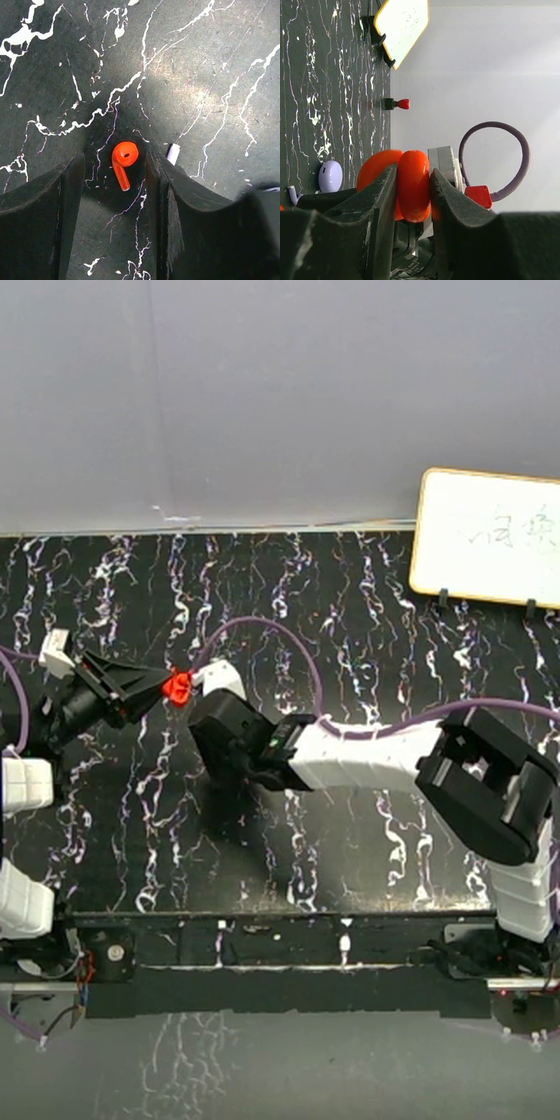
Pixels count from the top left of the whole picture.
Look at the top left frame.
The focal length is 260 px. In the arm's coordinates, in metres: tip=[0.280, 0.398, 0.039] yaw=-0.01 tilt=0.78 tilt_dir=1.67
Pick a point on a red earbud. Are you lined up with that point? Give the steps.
Red earbud: pixel (123, 160)
Spot straight below the gripper: (117, 151)
Gap right in the picture ≈ 0.004 m
Gap up in the picture ≈ -0.006 m
Picture right, in the arm's axes = (cos(yaw), sin(yaw)) = (cos(-0.01), sin(-0.01)) = (1.000, -0.010)
Picture up, in the arm's axes = (-sin(yaw), cos(yaw)) = (0.010, 1.000)
Move = gap right × picture right + gap up × picture up = 0.004 × (1.000, -0.010) + (-0.006) × (0.010, 1.000) = (0.004, -0.006) m
Target = tip + move = (0.280, 0.398) + (0.004, -0.006) = (0.284, 0.392) m
Length of the move = √(0.004² + (-0.006)²) = 0.007 m
Lined up (within 0.02 m)? 0.007 < 0.02, so yes
